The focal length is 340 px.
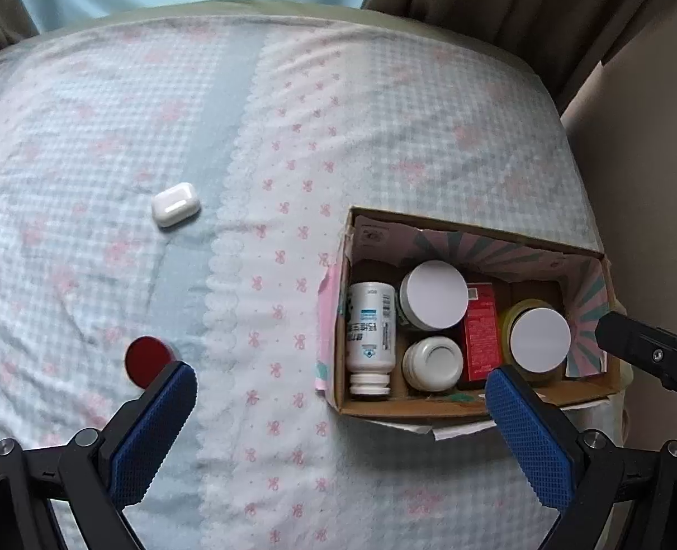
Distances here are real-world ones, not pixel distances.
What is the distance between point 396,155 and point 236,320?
29.4 cm

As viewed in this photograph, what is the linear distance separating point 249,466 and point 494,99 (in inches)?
26.00

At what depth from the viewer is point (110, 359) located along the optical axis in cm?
31.2

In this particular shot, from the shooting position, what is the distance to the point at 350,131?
442 millimetres

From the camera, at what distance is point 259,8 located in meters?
0.510

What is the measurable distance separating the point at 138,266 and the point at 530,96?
723 mm

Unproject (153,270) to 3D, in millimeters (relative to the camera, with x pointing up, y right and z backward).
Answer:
(5, -210, -352)

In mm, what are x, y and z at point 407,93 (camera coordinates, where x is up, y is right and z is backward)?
(288, 109, -485)

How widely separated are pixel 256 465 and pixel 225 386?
89mm

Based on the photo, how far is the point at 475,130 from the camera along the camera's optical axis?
47.7cm

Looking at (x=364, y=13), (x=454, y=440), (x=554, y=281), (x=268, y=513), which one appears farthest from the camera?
(x=364, y=13)

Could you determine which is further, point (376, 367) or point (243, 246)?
point (243, 246)

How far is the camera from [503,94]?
52.4cm

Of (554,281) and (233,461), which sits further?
(554,281)

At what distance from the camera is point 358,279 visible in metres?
0.369

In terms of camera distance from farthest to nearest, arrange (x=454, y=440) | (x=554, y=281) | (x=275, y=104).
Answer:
(x=275, y=104)
(x=554, y=281)
(x=454, y=440)

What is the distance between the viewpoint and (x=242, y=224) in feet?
1.262

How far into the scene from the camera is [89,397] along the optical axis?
0.292m

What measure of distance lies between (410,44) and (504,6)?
0.304 m

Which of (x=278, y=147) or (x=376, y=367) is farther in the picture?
(x=278, y=147)

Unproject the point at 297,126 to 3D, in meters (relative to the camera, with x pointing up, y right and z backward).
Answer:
(0.201, -0.056, -0.434)

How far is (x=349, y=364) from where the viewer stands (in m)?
0.315

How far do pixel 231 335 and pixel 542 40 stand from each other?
91.1 cm
